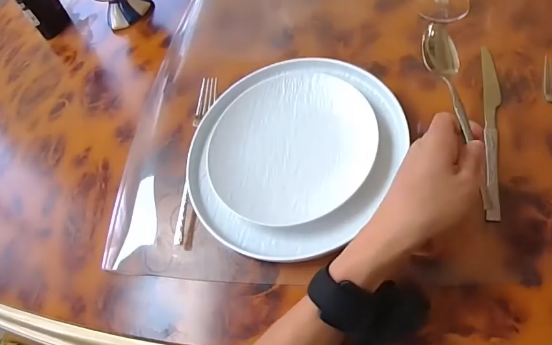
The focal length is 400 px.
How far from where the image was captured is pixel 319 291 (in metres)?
0.263

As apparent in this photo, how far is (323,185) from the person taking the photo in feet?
1.210

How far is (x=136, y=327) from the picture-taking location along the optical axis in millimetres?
389

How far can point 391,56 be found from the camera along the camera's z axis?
1.493 feet

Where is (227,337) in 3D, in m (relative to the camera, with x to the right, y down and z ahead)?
(-0.054, 0.155, 0.362)

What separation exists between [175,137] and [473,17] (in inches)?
16.28

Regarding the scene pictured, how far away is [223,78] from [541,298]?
444 millimetres

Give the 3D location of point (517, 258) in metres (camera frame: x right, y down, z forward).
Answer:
(0.216, 0.079, 0.309)

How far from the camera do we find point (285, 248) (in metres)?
0.364

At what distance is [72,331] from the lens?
1.351 feet

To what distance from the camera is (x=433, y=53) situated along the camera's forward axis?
337 millimetres

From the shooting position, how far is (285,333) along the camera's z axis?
27.1cm

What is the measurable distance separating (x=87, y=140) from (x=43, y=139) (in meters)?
0.116

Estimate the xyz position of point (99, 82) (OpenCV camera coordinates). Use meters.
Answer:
(-0.291, -0.140, 0.587)

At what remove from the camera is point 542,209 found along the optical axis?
31.8 cm
